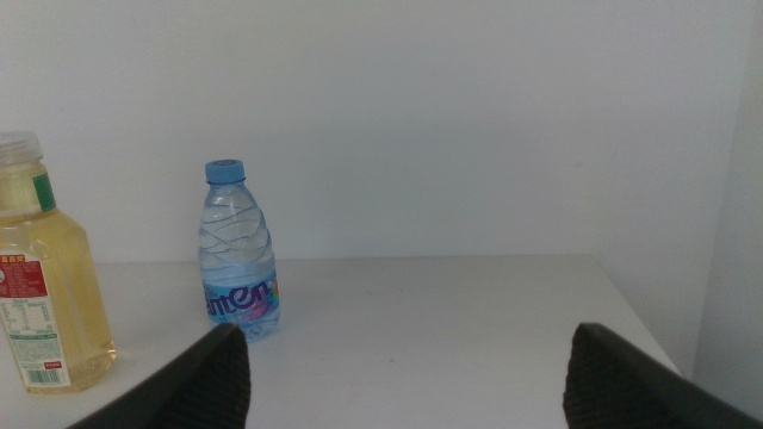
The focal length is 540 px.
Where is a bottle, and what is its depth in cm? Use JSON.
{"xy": [236, 257], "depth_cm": 46.6}
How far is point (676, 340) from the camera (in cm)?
68.6
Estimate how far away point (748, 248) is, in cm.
58.3
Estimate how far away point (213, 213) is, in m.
0.460
